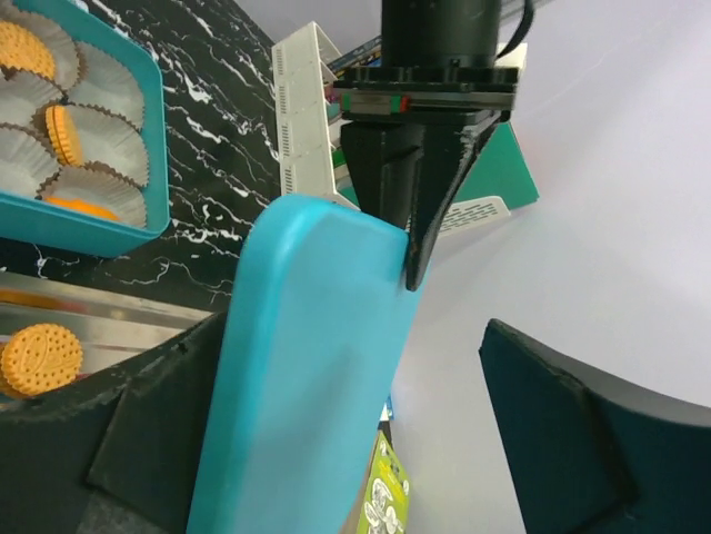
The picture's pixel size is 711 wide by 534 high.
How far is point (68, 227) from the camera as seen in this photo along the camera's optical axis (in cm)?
30.2

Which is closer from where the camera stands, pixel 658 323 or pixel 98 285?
pixel 98 285

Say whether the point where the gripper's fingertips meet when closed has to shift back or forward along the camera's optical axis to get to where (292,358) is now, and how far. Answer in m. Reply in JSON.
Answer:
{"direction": "back", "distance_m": 0.029}

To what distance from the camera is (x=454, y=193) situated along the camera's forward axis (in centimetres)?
19.7

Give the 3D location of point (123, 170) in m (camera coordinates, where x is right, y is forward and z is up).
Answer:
(-0.205, 0.375, 0.088)

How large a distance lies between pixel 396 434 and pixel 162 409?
0.68 meters

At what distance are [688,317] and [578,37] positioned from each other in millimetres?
495

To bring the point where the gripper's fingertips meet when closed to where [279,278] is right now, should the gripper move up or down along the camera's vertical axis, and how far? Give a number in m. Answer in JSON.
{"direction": "up", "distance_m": 0.018}

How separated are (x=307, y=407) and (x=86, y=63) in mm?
384

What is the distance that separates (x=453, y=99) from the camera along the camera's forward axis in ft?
0.58

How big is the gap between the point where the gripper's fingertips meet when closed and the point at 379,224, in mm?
40

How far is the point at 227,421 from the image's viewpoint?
10.6 cm

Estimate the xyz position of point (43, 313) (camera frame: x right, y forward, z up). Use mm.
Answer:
(-226, 308, -30)

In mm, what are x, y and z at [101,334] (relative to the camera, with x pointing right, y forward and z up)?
(-204, 340, -49)

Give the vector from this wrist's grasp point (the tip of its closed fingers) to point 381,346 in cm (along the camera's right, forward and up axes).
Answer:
(1.2, 6.4, -1.7)

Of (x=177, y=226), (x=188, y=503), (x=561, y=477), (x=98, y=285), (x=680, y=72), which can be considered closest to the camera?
(x=561, y=477)

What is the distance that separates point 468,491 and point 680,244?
0.46 metres

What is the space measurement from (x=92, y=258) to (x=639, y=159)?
0.71 meters

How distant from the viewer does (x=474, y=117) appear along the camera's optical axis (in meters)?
0.17

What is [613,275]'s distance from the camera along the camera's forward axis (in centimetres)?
61.9

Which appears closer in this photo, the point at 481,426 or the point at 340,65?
the point at 481,426

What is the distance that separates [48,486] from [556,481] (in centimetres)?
9.5

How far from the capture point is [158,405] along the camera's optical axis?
97 millimetres

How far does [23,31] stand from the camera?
1.106ft

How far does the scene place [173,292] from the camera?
0.42 metres

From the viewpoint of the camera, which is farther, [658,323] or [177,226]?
[658,323]

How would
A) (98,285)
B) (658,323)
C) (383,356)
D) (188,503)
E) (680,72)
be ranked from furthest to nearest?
(680,72)
(658,323)
(98,285)
(383,356)
(188,503)
